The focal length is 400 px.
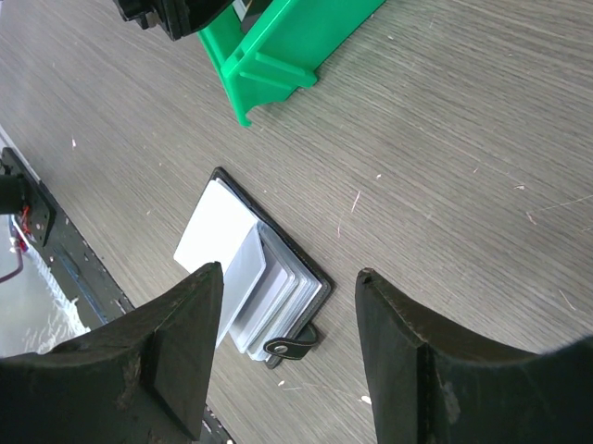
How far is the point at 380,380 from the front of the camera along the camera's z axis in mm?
107

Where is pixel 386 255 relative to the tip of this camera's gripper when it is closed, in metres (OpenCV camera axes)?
(0.065, 0.003, 0.126)

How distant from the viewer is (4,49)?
0.66 meters

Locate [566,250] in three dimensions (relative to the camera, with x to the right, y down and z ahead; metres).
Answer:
(0.144, 0.015, 0.212)

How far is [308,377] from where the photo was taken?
1.060 feet

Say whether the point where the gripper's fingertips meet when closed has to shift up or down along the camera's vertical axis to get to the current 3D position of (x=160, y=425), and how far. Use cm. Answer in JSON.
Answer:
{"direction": "down", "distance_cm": 2.2}

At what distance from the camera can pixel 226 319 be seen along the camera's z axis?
1.067 ft

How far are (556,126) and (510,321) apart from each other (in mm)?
111

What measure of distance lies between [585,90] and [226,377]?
1.163 feet

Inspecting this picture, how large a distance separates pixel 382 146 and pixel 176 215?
234mm

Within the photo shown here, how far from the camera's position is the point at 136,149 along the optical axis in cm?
44.8

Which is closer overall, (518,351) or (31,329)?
(518,351)

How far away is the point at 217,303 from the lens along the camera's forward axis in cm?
14.1

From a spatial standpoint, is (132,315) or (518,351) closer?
(518,351)

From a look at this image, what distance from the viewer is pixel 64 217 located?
567mm

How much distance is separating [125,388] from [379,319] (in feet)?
0.22

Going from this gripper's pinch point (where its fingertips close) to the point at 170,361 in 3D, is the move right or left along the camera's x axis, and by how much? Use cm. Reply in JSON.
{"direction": "left", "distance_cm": 2.5}

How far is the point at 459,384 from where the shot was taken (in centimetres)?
5.7

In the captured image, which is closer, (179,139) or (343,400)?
(343,400)

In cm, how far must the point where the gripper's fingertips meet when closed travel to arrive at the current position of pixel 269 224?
18.7

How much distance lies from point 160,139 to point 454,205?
0.31m

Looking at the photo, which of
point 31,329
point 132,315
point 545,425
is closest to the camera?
point 545,425

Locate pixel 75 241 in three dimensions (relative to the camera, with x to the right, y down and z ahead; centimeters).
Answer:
(-30.6, 2.8, 55.0)

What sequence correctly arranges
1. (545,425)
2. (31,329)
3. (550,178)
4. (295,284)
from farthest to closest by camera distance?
(31,329)
(295,284)
(550,178)
(545,425)

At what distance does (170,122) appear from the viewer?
1.339 ft

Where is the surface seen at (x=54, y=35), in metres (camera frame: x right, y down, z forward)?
(-0.335, -0.259, 0.551)

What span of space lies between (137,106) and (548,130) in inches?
15.46
